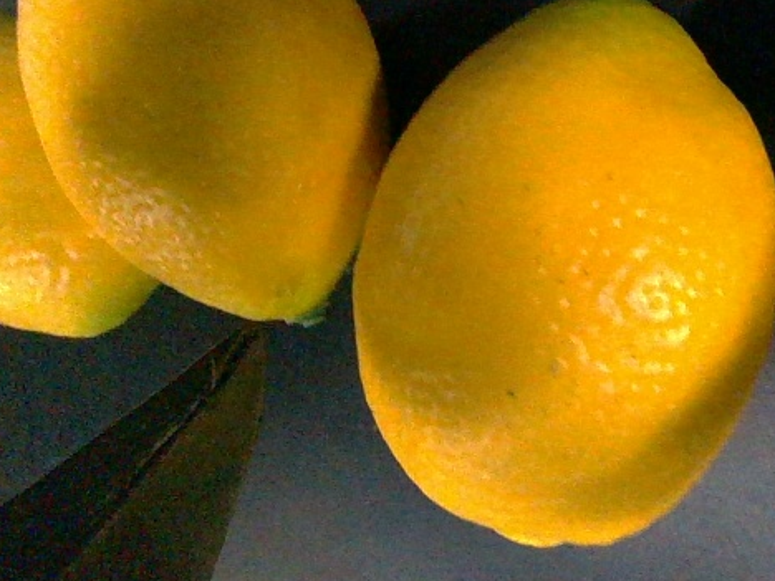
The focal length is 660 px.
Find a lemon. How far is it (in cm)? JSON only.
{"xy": [567, 264], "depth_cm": 8.0}
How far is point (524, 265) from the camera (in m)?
0.08
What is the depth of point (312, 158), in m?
0.11
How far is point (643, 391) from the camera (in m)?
0.08
